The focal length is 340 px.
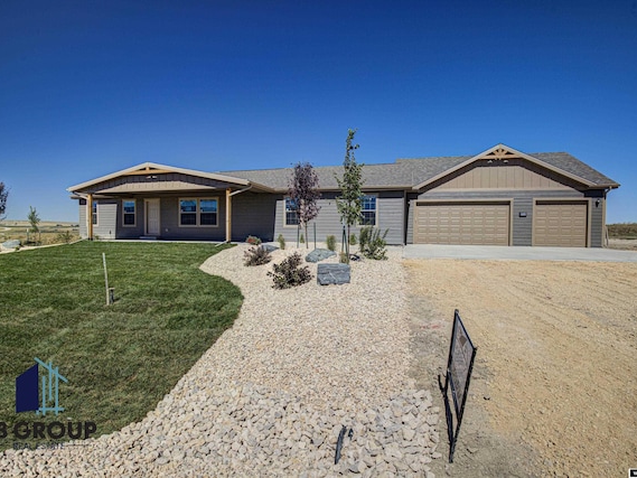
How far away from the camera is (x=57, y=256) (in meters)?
12.0

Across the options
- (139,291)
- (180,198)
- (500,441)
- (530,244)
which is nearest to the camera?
(500,441)

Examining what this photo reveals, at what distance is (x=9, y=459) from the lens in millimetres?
3813

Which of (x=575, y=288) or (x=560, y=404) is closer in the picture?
(x=560, y=404)

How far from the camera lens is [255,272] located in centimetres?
970

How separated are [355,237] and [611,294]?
8.66m

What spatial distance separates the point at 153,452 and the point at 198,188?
12.3 meters

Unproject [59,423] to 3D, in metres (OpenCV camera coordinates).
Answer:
(-3.30, 2.35, 4.26)

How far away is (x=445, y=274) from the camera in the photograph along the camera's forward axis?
8.75m

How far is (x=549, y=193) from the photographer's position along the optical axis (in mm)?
14683

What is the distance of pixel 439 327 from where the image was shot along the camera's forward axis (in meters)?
5.79

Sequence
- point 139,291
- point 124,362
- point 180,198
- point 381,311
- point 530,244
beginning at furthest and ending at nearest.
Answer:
point 180,198
point 530,244
point 139,291
point 381,311
point 124,362

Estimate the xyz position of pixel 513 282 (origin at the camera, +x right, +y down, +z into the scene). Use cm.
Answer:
(462, 104, 819)

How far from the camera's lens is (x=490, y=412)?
3.73 meters

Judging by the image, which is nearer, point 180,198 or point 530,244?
point 530,244

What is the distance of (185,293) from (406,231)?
1095 cm

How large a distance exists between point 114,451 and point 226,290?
450 cm

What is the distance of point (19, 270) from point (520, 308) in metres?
13.1

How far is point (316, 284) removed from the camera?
8.18 m

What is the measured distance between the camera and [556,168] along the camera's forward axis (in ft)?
47.2

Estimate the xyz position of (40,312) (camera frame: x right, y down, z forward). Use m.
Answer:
(-5.70, 1.51, 6.84)

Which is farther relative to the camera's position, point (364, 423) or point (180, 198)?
point (180, 198)

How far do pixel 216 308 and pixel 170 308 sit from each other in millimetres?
977
